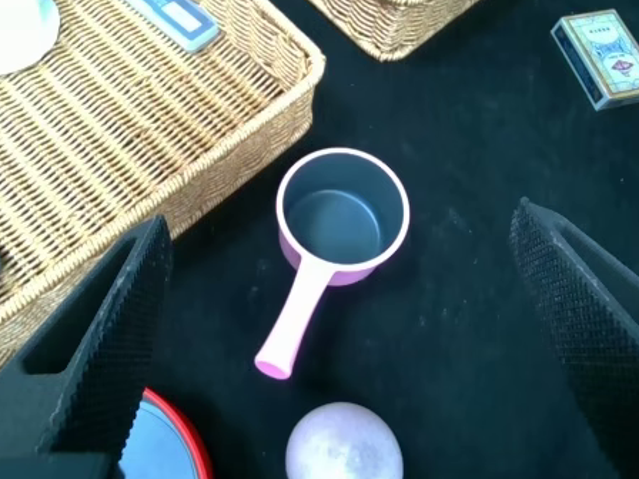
Given 30 cm, is the spot at x=133, y=9 nearer the camera than that?
1: Yes
2: No
2
Tell me the distance from the camera to the spot at x=257, y=476.
1: 5.7 cm
2: 16.6 cm
3: 9.7 cm
4: 28.2 cm
4
Check the photo: how much farther is the spot at x=353, y=70 than the spot at x=293, y=455?
1: 19.3 cm
2: 6.7 cm
3: 13.6 cm
4: 9.5 cm
3
Which would the camera see as farther away: the spot at x=501, y=57 or the spot at x=211, y=369?
1: the spot at x=501, y=57
2: the spot at x=211, y=369
1
